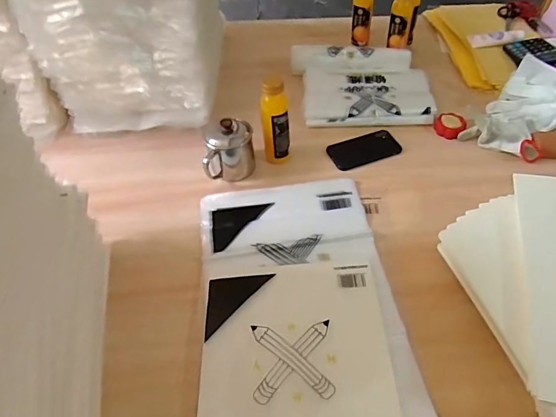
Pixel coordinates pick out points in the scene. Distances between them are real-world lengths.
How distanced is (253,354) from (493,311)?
1.080 feet

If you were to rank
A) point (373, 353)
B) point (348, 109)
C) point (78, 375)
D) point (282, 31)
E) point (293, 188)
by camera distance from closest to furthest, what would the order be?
point (78, 375) < point (373, 353) < point (293, 188) < point (348, 109) < point (282, 31)

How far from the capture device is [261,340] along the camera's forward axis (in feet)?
1.89

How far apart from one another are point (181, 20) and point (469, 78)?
67.4cm

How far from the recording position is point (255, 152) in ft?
2.79

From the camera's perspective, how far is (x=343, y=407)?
0.52 m

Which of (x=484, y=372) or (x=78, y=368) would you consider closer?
(x=78, y=368)

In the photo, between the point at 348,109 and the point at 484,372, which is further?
the point at 348,109

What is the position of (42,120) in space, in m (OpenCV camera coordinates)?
(-0.455, -0.172, 0.877)

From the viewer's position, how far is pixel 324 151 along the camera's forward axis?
0.84m

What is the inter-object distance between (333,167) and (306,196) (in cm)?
9.3

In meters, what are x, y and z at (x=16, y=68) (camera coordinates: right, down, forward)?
(-0.447, -0.243, 0.783)

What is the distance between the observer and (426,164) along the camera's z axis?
2.690ft

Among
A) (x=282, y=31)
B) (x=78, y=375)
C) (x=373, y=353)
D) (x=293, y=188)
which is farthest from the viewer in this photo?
(x=282, y=31)

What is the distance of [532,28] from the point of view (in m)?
1.07

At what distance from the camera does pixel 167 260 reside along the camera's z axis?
0.70 meters

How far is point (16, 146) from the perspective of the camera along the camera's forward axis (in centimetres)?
48.8

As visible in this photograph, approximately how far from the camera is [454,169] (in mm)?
815

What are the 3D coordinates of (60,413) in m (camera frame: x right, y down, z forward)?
(-0.213, 0.203, 0.437)

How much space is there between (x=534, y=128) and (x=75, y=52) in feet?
2.91

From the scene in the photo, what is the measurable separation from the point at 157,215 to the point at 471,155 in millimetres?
631

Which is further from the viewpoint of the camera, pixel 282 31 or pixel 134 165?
pixel 282 31

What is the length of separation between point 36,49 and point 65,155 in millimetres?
203
